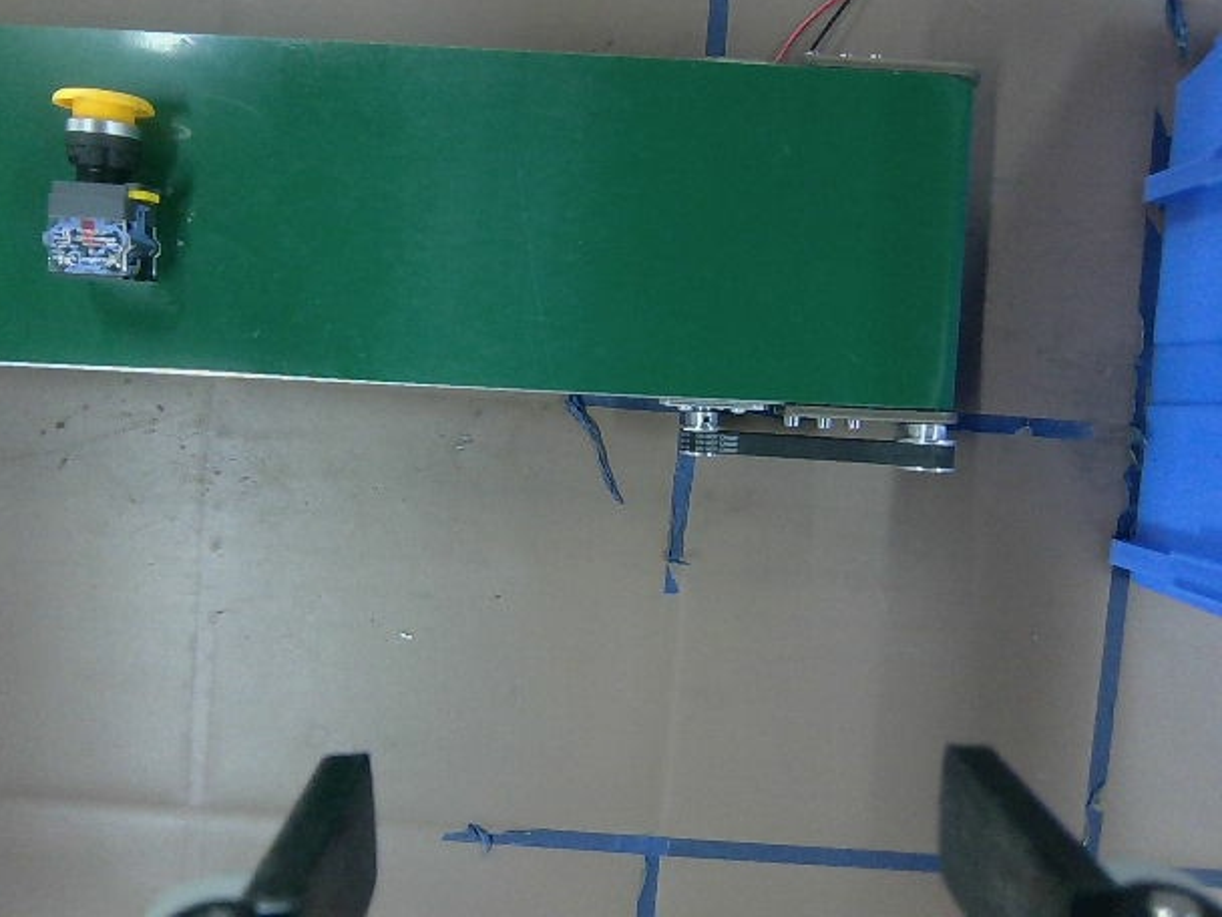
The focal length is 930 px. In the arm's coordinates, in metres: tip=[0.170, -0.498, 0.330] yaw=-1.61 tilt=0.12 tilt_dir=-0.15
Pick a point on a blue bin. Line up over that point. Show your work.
Blue bin: pixel (1170, 554)
Where the gripper would land: (600, 551)
Offset right in the picture ~ 0.274 m
Offset up in the picture ~ -0.001 m
Picture right, in the arm's axes = (cos(yaw), sin(yaw)) = (cos(-1.61), sin(-1.61)) = (-0.039, -0.999)
Picture up, in the arm's axes = (-sin(yaw), cos(yaw)) = (0.999, -0.039)
Move = offset right * picture right + offset up * picture up = 0.274 * (-0.039, -0.999) + (-0.001) * (0.999, -0.039) = (-0.012, -0.274) m
Target = tip + move = (0.170, -0.498) + (-0.012, -0.274) = (0.158, -0.772) m
Distance to move = sqrt((-0.012)**2 + (-0.274)**2) = 0.274 m
Lined up before moving (within 0.02 m)? 0.274 >= 0.02, so no
